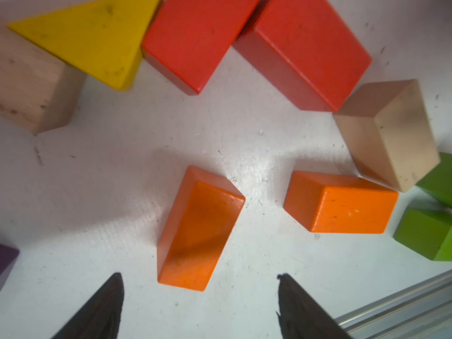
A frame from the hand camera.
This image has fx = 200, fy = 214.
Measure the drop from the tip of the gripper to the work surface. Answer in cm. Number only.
4.5
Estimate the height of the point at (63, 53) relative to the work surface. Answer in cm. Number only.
2.8
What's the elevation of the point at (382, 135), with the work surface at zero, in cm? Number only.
2.6
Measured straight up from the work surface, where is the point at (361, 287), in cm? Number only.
0.0
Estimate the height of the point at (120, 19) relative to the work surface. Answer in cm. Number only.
2.8
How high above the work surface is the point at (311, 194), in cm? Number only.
2.0
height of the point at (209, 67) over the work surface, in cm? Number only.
2.8
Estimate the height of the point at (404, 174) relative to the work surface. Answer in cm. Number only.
2.5
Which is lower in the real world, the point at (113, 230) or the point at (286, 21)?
point at (113, 230)
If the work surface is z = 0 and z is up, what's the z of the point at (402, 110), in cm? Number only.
2.6
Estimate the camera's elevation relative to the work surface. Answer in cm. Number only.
11.9
